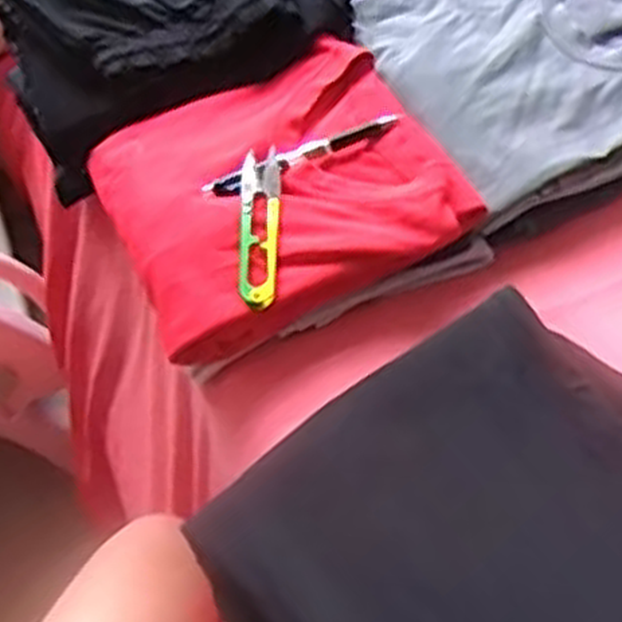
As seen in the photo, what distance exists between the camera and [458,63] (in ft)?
2.323

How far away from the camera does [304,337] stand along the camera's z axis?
0.643 m

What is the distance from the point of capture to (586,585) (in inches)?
18.63

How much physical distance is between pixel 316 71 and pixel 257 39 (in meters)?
0.057

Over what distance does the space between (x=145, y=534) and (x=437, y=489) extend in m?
0.247

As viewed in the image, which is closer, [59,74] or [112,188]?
[112,188]

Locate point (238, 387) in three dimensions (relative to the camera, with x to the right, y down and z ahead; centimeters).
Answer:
(-4.8, 5.1, 64.4)

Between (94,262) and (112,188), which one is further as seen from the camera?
(94,262)

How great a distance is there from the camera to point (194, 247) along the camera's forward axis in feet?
2.064

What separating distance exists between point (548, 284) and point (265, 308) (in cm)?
18.8

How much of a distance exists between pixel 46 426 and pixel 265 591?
647 mm

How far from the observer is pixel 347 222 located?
2.080 feet

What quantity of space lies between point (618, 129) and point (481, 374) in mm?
223

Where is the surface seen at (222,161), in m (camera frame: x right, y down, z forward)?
(-0.061, -0.104, 0.674)

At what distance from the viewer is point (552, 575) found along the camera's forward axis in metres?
0.478

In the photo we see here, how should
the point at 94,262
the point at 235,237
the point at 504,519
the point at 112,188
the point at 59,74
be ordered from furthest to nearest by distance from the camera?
the point at 94,262, the point at 59,74, the point at 112,188, the point at 235,237, the point at 504,519

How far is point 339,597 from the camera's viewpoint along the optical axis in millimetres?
493

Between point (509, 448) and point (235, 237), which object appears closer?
point (509, 448)

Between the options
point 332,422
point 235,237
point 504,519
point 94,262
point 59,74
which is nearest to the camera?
point 504,519

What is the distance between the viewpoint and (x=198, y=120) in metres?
0.720

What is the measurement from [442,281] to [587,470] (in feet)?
0.615

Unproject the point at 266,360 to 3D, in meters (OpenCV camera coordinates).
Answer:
(-0.029, 0.033, 0.643)

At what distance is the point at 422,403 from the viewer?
55.6 cm
